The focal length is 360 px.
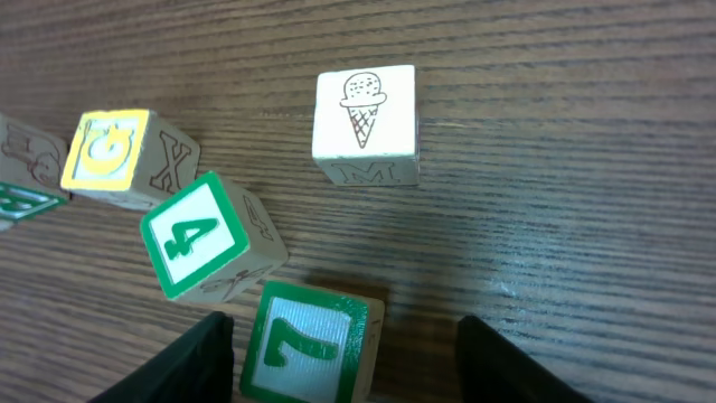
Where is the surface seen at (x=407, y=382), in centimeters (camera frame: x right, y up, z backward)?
(1.6, -5.7, -11.2)

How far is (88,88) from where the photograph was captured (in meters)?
0.179

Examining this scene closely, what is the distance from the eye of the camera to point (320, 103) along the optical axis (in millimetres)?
111

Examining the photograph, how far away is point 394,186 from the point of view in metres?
0.131

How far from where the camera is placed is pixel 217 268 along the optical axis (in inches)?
4.08

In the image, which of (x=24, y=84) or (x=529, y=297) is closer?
(x=529, y=297)

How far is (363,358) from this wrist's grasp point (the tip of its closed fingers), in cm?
0.7

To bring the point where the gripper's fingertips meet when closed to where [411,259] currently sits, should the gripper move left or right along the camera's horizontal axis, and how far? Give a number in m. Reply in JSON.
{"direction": "right", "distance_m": 0.019}

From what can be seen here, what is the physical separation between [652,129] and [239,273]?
141mm

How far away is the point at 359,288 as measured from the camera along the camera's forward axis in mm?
123

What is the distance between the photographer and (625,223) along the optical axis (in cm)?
11.1

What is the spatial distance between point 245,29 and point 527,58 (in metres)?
0.122

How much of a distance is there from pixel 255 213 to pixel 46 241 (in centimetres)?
10.9

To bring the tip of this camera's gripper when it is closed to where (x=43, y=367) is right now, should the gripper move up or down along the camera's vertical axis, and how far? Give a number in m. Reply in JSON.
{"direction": "down", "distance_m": 0.031}

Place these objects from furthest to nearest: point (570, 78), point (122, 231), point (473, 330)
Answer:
point (122, 231), point (570, 78), point (473, 330)

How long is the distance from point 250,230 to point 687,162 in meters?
0.137

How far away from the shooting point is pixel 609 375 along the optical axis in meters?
0.102

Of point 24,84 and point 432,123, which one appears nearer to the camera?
point 432,123

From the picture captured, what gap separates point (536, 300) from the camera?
0.111 m

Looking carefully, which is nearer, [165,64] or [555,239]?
[555,239]

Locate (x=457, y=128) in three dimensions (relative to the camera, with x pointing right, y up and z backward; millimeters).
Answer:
(37, 26, -132)

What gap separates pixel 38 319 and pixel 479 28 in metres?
0.213

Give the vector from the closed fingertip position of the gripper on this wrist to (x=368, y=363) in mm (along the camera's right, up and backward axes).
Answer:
(4, -12, -9)

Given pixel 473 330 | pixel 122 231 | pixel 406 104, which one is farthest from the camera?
pixel 122 231

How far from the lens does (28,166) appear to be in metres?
0.152

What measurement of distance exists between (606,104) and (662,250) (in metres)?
0.050

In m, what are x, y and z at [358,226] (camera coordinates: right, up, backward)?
(0.001, -0.010, -0.130)
